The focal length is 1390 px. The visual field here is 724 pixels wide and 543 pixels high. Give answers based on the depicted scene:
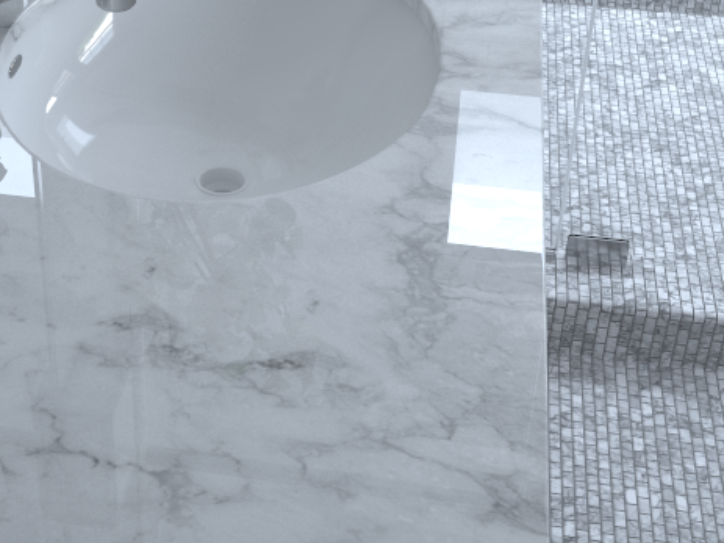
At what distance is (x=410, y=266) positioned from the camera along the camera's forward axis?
103cm

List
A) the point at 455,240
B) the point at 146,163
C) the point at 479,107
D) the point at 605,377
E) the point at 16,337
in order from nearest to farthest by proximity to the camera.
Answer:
the point at 16,337 < the point at 455,240 < the point at 479,107 < the point at 146,163 < the point at 605,377

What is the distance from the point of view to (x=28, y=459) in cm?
84

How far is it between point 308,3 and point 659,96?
2.86 m

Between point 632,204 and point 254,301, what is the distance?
3.10m

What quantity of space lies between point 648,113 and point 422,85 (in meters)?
2.93

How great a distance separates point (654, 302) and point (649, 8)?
2409mm

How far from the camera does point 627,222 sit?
3943 millimetres

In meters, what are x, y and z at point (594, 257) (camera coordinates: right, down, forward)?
(0.38, -0.03, 2.35)

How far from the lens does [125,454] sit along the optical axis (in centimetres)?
85

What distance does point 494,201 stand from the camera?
3.61 feet

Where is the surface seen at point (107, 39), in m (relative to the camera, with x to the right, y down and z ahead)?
(-0.27, -0.25, 1.46)

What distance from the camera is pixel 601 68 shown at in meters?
4.30

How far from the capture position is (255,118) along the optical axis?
57.3 inches

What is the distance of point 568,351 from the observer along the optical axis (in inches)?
91.8

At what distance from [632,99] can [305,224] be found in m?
3.28

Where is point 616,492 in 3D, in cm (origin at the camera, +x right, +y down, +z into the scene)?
(36, 31, 209)

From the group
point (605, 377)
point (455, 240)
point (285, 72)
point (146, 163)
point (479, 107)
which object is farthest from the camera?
point (605, 377)

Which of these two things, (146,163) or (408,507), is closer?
(408,507)

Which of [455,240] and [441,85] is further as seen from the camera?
[441,85]

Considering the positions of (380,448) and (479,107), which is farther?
(479,107)

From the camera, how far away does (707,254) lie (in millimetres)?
3867

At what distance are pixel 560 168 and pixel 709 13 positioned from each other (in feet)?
2.66
